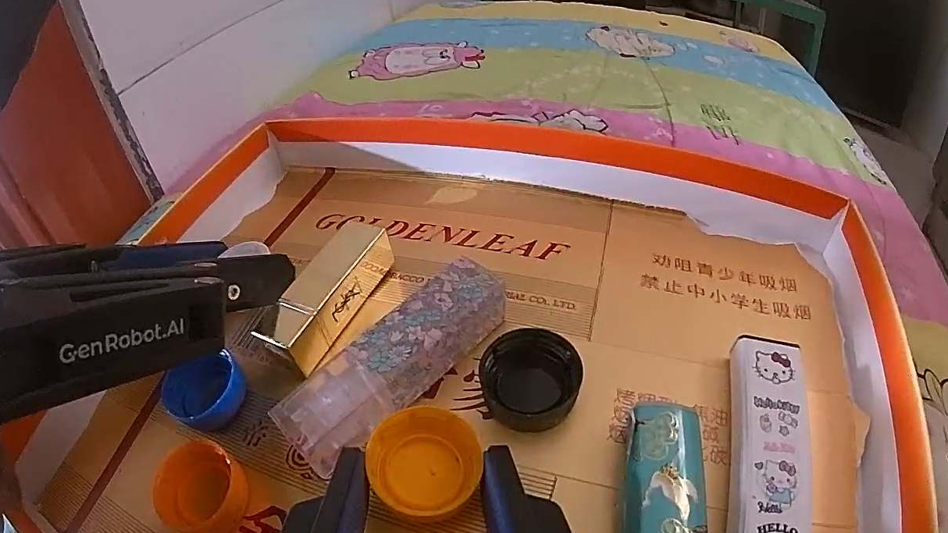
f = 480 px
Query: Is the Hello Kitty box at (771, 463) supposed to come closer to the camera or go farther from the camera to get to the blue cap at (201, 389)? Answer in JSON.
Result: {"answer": "farther"}
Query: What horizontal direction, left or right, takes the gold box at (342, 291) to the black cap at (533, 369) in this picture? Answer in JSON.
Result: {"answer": "right"}
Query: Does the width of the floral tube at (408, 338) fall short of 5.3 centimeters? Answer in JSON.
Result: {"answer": true}
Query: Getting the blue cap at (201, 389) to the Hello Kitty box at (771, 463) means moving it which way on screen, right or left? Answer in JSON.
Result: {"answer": "right"}
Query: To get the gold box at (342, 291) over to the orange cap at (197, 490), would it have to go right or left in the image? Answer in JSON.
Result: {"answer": "left"}
